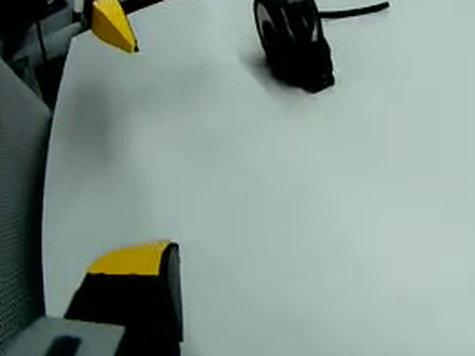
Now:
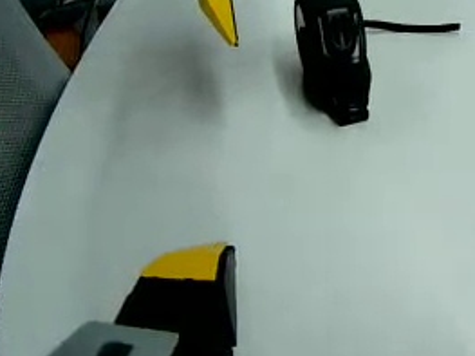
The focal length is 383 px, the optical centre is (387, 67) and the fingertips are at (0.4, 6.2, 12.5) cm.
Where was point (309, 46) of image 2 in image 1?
[275, 34]
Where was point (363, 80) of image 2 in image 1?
[325, 53]
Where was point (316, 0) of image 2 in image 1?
out of view
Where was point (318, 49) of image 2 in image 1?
[284, 34]
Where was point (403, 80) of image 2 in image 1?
[353, 53]
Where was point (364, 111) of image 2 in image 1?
[331, 77]
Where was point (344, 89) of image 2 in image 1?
[310, 64]
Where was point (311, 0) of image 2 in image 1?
out of view
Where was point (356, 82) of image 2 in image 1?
[320, 55]
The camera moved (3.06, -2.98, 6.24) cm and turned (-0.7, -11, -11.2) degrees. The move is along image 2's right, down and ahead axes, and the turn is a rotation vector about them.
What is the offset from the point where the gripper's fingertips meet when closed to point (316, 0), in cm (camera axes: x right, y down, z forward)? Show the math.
In image 1: out of view, so can't triangulate
Depth ≈ 27.1 cm
Right of the camera = (x - centre x) · depth / focal length = (316 - 387) · 27.1 / 383 = -5.0 cm
Down from the camera = (y - centre y) · depth / focal length = (0 - 67) · 27.1 / 383 = -4.7 cm
Offset = (right, down, depth) - fingertips = (-5.0, -4.7, 27.1) - (0.4, 6.2, 12.5) = (-5.4, -10.9, 14.6) cm
Would closing now pinch that exact spot? no
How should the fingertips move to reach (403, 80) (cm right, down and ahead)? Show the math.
In image 1: (353, 53)
Lens distortion: small
Corrected for the turn = (353, 53) rotated by (0.7, 11, 11.2) degrees = (430, 49)
Shift in y = 49 - 80 = -31 px
Pixels from centre = 49 - 67 = -18 px
Depth = (focal length · move down - pixels from centre · move ahead) / shift = (383 · (-2.98) - (-18) · 6.24) / (-31) = (-1141.34 - (-112.32)) / (-31) = -1029.02 / (-31) = 33.2 cm
Right of the camera = (x - centre x) · depth / focal length = (403 - 387) · 33.2 / 383 = 1.4 cm
Down from the camera = (y - centre y) · depth / focal length = (80 - 67) · 33.2 / 383 = 1.1 cm
Offset = (right, down, depth) - fingertips = (1.4, 1.1, 33.2) - (0.4, 6.2, 12.5) = (1.0, -5.1, 20.7) cm
Would closing now pinch that exact spot? no
